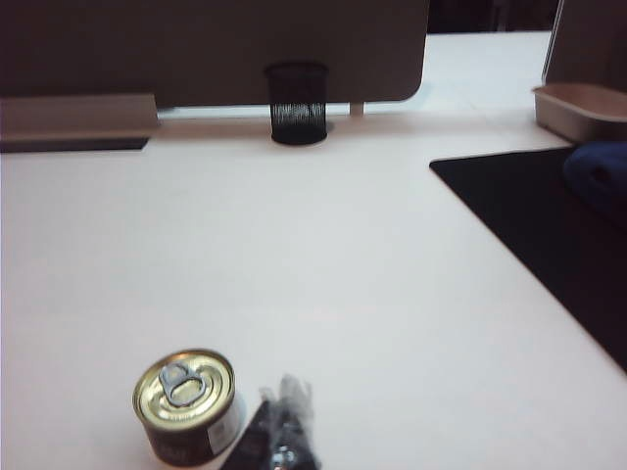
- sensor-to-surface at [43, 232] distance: 452 mm
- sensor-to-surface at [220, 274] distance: 387 mm
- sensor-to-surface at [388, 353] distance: 307 mm
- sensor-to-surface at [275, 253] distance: 413 mm
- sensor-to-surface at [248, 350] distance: 313 mm
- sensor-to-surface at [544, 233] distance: 429 mm
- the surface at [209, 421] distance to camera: 230 mm
